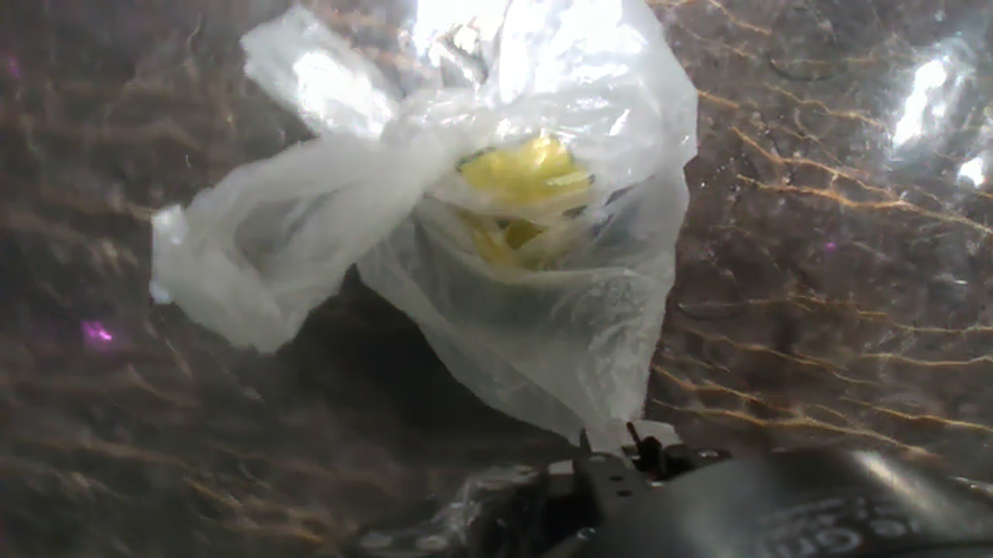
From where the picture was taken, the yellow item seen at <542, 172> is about 30.0 cm away.
